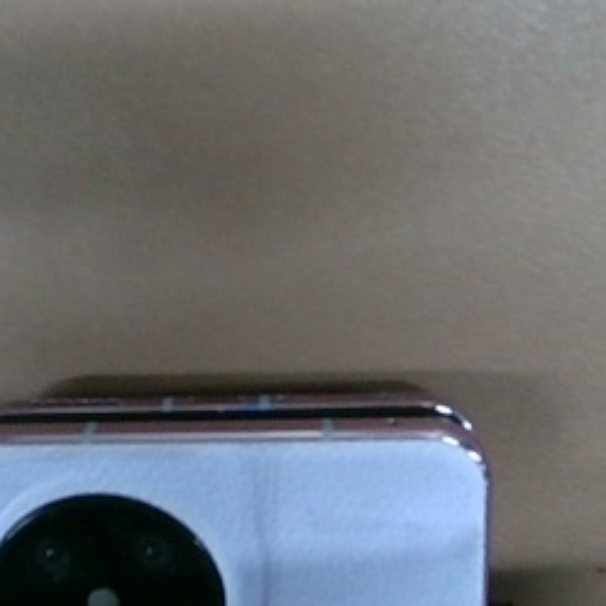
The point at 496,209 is 0.0in above the table.
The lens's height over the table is 5.3in.
